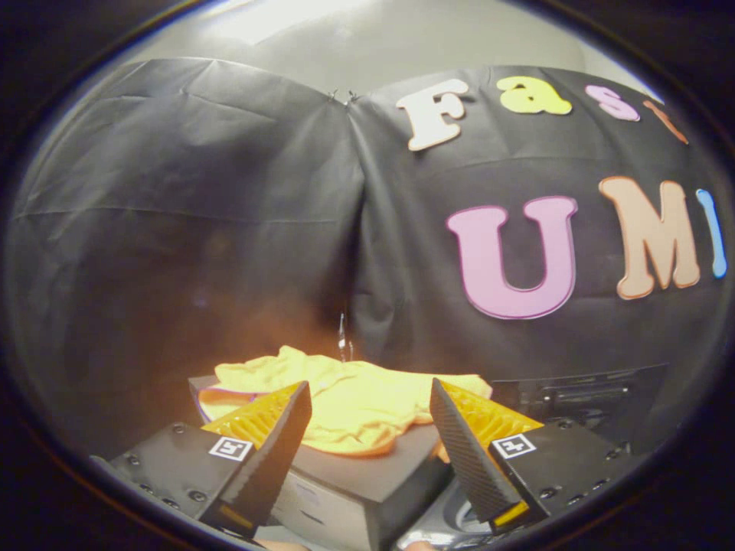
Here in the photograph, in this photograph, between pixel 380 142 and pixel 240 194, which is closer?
pixel 240 194

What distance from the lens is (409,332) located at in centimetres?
65.4

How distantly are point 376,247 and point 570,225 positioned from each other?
483mm

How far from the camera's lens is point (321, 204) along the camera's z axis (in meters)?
0.60

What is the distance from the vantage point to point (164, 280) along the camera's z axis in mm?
351

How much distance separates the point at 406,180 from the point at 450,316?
1.426 ft

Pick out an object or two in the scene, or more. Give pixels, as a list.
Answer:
- dark box-shaped block (370, 478)
- black appliance panel (585, 398)
- crumpled yellow garment (355, 405)

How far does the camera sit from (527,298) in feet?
1.52

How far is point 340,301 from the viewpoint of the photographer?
2.151ft

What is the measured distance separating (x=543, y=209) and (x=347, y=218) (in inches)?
18.64

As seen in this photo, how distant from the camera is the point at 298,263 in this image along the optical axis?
1.834 feet

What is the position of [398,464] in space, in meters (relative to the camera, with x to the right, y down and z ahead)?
(0.023, 0.178, 0.148)

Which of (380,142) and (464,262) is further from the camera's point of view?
(380,142)

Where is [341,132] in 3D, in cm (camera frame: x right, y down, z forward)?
(-8.8, -53.7, 68.9)

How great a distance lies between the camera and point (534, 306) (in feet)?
1.48

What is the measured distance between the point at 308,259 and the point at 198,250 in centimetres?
25.5

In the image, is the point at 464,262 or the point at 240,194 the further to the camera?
the point at 464,262

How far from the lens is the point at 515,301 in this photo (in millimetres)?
484
